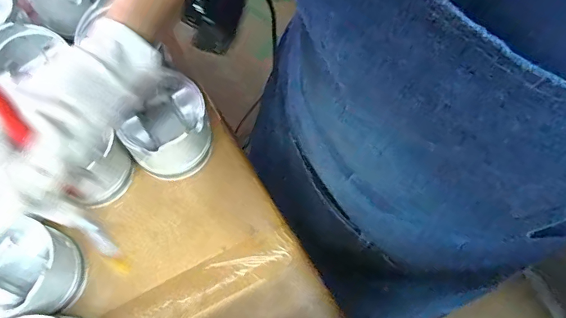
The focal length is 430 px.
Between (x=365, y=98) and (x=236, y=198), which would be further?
(x=236, y=198)

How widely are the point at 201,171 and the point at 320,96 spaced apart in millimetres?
189

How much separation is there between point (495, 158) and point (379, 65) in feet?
0.217

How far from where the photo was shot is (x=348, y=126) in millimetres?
310

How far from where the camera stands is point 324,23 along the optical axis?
0.787 feet

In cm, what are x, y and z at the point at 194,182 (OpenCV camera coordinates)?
(-9.8, 2.6, 46.6)

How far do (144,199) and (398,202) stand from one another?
26.4 centimetres

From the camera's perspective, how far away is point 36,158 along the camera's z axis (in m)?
0.224

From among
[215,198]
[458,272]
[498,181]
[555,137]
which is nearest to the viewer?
[555,137]

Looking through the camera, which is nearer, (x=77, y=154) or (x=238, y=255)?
(x=77, y=154)

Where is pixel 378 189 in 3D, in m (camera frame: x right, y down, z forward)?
(0.072, 0.024, 0.339)

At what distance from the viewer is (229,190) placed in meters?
0.468

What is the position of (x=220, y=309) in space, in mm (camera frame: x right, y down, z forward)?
(-64, 155, 428)

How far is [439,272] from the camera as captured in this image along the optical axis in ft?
1.422

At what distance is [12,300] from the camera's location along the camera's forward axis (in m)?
0.358

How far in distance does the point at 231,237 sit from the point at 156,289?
0.095 m

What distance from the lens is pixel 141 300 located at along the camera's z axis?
424 millimetres

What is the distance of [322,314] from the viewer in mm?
431

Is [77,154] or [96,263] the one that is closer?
[77,154]

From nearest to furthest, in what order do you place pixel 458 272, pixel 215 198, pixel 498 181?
pixel 498 181 < pixel 458 272 < pixel 215 198

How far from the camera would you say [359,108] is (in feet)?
0.875

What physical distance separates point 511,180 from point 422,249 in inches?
7.85

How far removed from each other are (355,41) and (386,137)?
0.073 meters
